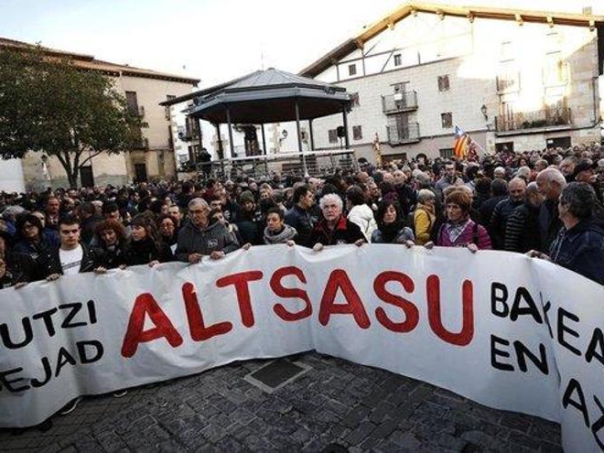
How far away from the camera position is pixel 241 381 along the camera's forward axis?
3905mm

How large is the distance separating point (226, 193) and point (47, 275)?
500cm

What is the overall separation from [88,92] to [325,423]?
793 inches

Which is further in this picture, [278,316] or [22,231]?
[22,231]

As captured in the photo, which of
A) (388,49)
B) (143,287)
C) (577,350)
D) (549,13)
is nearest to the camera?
(577,350)

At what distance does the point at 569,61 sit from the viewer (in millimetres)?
26645

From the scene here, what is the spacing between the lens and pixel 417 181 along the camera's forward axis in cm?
841

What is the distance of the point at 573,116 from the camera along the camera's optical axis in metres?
26.8

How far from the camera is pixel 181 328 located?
404 cm

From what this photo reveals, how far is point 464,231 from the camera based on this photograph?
377cm

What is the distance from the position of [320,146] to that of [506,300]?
35418 mm

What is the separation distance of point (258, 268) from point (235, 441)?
148cm

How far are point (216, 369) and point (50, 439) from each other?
1.30 meters

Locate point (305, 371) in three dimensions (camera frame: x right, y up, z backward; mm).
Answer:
(34, -1261, -3940)

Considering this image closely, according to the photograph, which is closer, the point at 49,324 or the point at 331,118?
the point at 49,324

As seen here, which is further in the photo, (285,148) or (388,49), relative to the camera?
(285,148)

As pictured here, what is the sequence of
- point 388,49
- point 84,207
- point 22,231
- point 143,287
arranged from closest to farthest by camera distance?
1. point 143,287
2. point 22,231
3. point 84,207
4. point 388,49

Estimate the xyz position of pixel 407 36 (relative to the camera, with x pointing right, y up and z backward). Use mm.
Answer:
(7652, 13736, -31957)

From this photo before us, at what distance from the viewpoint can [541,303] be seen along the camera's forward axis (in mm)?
2652

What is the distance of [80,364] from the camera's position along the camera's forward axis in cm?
389

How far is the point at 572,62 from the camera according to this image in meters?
26.6

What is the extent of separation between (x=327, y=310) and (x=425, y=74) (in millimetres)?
30885

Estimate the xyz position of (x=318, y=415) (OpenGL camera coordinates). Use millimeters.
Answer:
(128, -1375, -3286)
